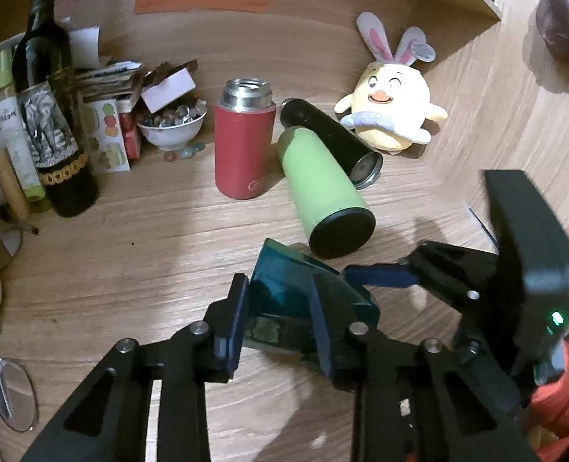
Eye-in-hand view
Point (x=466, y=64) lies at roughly 27.5 centimeters from the camera.
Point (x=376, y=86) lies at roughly 36.1 centimeters from the camera.
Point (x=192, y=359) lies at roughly 6.5 centimeters from the camera.
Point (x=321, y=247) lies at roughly 22.3 centimeters from the camera.
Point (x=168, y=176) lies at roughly 28.7 centimeters from the camera.
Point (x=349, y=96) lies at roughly 43.9 centimeters from the camera.
